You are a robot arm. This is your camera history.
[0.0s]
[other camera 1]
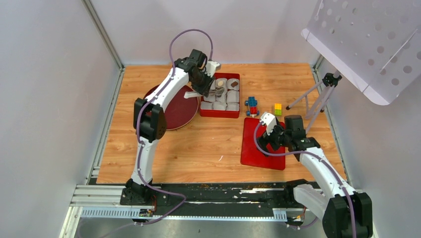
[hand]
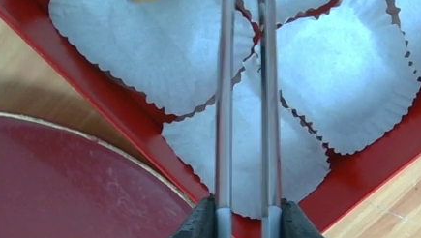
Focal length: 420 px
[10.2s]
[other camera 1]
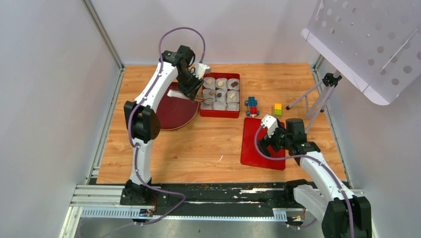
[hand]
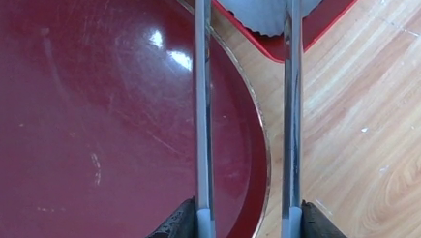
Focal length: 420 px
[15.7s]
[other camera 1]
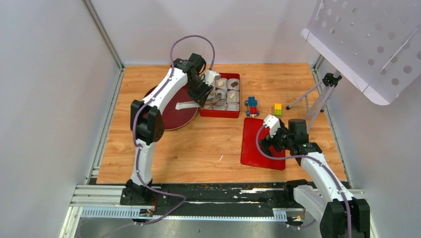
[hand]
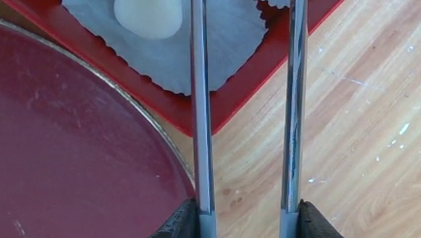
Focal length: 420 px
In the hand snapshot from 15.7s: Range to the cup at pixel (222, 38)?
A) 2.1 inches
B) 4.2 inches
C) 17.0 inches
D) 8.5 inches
D) 8.5 inches
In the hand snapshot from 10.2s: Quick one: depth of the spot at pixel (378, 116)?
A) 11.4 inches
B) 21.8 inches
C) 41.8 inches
A) 11.4 inches
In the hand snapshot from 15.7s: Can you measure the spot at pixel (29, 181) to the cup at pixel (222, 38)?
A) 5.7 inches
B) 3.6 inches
A) 5.7 inches
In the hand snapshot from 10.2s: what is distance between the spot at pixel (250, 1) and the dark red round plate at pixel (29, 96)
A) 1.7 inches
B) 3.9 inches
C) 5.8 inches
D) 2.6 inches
C) 5.8 inches
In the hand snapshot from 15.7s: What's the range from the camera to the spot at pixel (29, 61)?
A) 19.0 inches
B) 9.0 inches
B) 9.0 inches
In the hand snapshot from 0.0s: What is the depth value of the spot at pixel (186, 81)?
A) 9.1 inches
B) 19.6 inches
A) 9.1 inches
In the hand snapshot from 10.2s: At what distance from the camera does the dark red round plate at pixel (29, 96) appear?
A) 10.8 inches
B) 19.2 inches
A) 10.8 inches
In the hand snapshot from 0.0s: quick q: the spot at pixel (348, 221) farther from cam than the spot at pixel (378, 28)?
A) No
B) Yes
B) Yes
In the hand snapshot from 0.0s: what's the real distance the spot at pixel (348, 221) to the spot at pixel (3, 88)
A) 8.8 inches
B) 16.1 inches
A) 8.8 inches
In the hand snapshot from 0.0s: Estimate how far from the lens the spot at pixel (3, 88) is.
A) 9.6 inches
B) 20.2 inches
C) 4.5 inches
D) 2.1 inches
A) 9.6 inches
